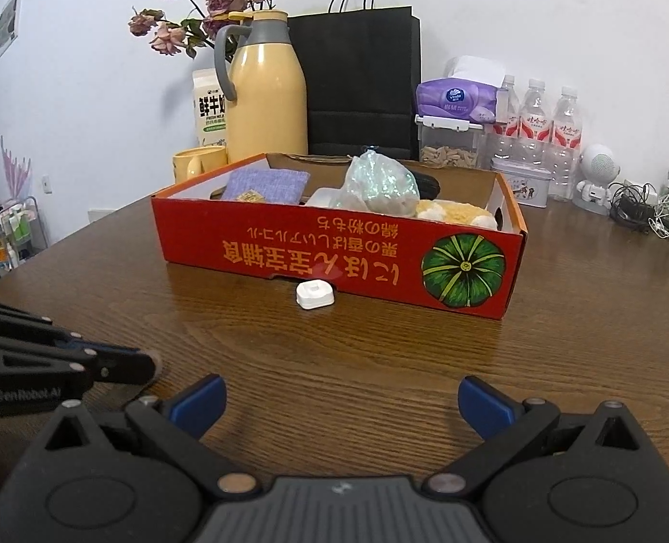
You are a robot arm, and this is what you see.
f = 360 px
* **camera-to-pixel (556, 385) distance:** 7.3 in
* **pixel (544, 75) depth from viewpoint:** 20.7 in
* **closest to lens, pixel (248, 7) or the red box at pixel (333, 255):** the red box at pixel (333, 255)
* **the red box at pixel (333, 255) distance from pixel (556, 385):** 7.2 in
